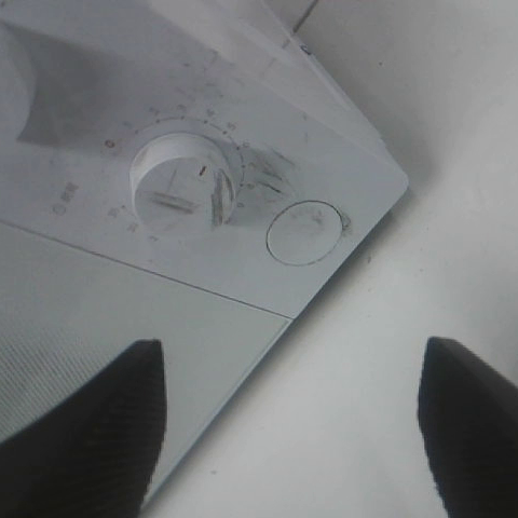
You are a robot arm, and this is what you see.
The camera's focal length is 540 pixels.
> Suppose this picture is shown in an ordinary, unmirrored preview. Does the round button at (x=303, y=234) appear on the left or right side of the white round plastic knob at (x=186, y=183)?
right
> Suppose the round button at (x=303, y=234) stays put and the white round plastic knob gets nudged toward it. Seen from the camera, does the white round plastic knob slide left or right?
right
